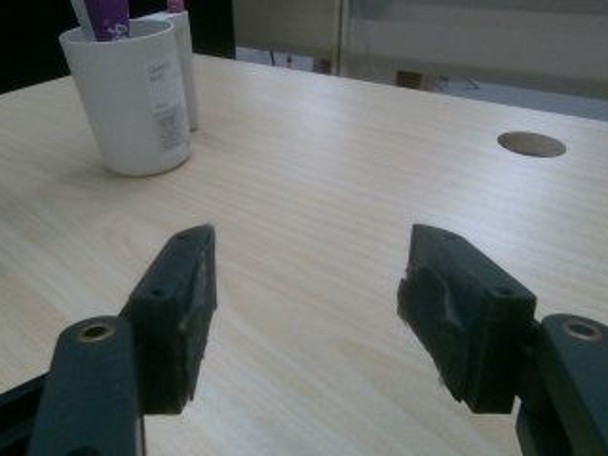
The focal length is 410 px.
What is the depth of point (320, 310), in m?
0.197
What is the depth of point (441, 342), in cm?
8.4
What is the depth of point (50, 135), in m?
0.389
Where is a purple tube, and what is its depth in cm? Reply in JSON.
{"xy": [109, 23], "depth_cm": 27.6}
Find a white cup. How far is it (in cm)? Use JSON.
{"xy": [126, 71], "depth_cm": 26.1}
